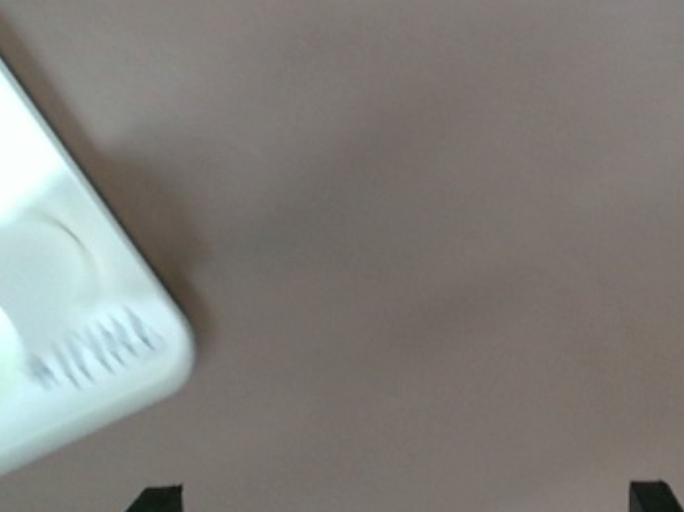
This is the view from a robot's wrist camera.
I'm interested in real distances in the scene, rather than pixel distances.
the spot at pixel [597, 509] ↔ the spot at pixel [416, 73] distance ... 26.2 cm.
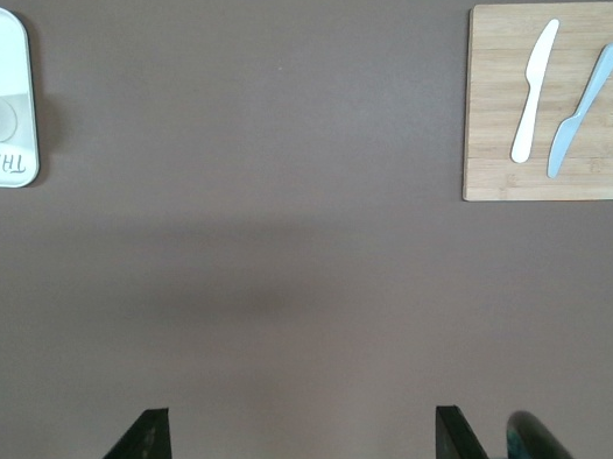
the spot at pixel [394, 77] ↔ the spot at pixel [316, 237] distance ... 23.0 cm.
